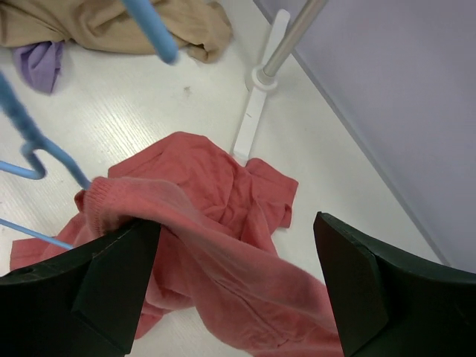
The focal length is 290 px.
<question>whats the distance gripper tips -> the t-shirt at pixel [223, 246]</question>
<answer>My estimate: 2.0cm.</answer>
